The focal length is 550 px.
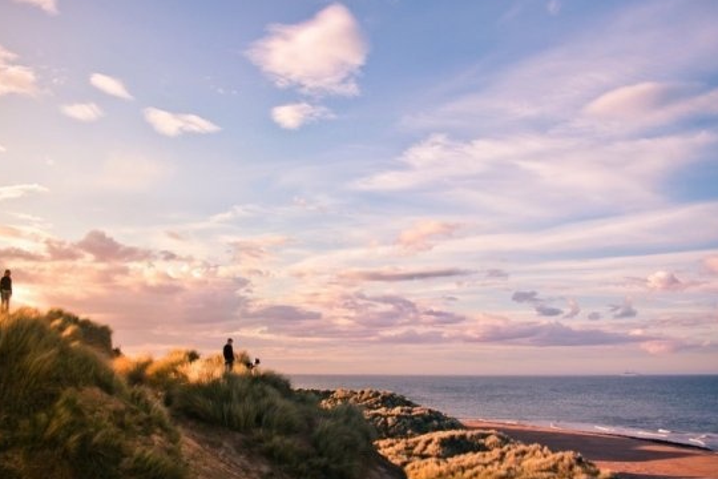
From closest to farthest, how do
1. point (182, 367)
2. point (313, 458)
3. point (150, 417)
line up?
point (150, 417) < point (313, 458) < point (182, 367)

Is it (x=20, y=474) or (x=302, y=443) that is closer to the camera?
(x=20, y=474)

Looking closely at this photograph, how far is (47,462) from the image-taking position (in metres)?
6.84

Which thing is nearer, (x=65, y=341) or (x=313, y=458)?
(x=65, y=341)

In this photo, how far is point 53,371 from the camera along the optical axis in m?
8.24

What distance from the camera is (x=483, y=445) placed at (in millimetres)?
35558

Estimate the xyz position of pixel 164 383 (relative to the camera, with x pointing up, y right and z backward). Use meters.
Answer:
(-3.75, -5.05, -14.02)

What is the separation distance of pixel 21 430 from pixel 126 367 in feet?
26.6

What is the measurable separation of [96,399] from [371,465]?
310 inches

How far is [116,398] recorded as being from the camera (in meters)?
8.92

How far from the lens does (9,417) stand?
7.25 m

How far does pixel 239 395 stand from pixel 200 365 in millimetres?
2386

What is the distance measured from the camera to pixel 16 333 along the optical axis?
27.8ft

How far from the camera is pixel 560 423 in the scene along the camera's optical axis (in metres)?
73.2

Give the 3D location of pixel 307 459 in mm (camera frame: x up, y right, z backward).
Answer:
(-4918, -1146, -12055)

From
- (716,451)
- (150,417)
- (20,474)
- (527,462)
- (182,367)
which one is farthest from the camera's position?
(716,451)

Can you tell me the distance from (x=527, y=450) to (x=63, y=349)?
29.8 m

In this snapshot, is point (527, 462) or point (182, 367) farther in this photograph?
point (527, 462)

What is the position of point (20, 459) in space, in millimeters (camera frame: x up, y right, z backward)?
(-2773, -4257, -6714)

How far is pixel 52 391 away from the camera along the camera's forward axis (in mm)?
7910

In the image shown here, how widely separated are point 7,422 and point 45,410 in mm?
471

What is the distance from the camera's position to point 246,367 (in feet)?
54.2

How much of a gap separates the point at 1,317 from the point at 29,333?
0.83 metres
